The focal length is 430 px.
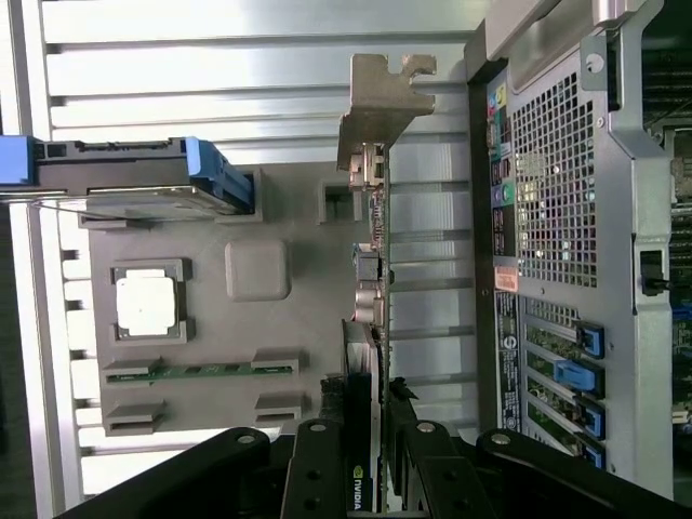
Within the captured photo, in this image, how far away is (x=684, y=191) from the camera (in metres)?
0.335

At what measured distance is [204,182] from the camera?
0.642ft

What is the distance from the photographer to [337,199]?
31.1 centimetres

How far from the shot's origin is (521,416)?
340 millimetres

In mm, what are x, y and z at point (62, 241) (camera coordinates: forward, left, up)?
(335, 225, 18)

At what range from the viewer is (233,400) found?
337mm

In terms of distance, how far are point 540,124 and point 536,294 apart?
10.6cm

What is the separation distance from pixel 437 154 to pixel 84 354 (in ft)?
1.084

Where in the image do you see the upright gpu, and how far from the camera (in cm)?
[372,277], 14.9 cm

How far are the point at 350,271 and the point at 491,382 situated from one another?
0.144 m

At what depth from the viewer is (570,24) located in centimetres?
21.5

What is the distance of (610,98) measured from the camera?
0.196m

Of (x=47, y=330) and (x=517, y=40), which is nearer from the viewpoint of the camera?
(x=517, y=40)

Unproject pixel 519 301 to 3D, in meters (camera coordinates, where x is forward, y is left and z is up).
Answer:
(0.339, -0.139, -0.029)

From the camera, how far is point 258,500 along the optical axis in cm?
9.7

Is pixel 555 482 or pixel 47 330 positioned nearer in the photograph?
pixel 555 482

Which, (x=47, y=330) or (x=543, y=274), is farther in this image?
(x=47, y=330)
